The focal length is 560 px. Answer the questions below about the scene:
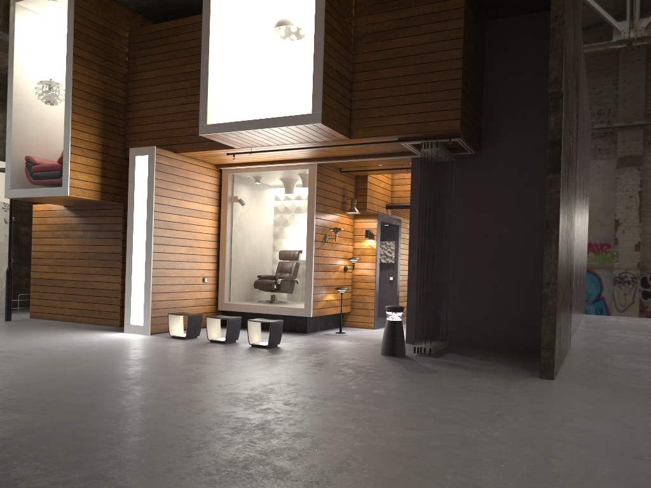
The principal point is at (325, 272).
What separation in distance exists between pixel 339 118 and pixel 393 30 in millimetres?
1455

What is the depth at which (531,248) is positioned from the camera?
837cm

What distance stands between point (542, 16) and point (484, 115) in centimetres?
160

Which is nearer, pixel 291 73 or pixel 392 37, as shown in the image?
pixel 392 37

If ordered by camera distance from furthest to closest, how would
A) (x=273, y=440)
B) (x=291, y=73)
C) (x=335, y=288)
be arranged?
1. (x=335, y=288)
2. (x=291, y=73)
3. (x=273, y=440)

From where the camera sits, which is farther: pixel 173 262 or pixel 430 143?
pixel 173 262

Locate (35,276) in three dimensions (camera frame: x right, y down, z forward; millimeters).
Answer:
(-5742, 78, 11165)

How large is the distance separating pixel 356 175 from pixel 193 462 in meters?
8.58

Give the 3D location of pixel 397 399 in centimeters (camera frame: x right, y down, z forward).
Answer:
(66, 117, 513)

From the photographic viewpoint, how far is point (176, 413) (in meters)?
4.43

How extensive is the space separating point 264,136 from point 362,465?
5.84m

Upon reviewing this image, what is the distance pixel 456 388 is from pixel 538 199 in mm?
3906

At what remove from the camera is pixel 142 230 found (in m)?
9.28

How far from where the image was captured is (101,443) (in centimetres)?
364

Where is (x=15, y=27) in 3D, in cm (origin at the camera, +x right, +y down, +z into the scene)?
(-536, -423, 974)

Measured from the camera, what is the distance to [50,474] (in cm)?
307

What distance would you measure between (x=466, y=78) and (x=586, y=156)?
8.21m

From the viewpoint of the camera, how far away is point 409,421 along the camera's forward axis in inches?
173

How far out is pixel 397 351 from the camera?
7741 mm

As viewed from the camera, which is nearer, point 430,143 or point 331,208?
point 430,143

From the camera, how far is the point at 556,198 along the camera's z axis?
6357mm

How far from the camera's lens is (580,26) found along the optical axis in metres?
9.02

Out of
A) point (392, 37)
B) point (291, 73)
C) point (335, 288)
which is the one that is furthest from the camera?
point (335, 288)
